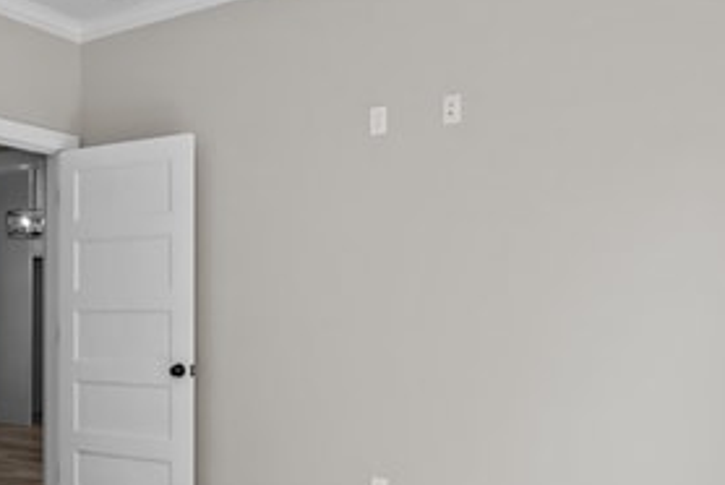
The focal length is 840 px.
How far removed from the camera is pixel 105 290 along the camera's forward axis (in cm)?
413

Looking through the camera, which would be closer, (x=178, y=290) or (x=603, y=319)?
(x=603, y=319)

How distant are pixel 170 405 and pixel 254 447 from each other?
1.50 feet

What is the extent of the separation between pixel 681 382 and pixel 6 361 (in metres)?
7.15

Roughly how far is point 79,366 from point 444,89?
2227 mm

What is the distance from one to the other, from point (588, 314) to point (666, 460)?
1.90 feet

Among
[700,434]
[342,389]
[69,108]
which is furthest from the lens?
[69,108]

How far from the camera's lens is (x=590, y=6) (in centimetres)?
347

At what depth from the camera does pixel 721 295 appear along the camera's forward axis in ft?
10.5

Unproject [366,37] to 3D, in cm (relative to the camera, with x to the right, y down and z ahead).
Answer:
(-2, -88, 385)

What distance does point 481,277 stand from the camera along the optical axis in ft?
11.7

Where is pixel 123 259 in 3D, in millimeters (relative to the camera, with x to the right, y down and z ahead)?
(-1210, 80, 4114)

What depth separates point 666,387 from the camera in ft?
10.6

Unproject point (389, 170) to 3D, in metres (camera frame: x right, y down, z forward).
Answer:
(0.09, -0.30, 3.76)

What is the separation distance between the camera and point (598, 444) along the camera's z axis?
10.9 feet

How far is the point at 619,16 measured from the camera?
3423 mm

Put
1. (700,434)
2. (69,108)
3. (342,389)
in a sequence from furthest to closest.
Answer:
(69,108), (342,389), (700,434)

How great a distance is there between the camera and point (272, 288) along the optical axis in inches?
156

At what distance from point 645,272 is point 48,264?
2924 millimetres

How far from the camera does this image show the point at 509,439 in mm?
3452

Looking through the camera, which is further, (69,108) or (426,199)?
(69,108)

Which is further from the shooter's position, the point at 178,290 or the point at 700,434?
the point at 178,290

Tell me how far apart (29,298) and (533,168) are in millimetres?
6340
